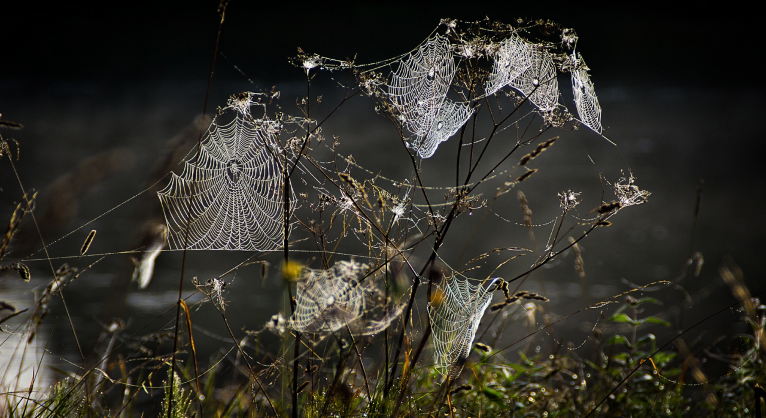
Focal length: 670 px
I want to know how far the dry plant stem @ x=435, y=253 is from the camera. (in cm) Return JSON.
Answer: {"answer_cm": 110.0}
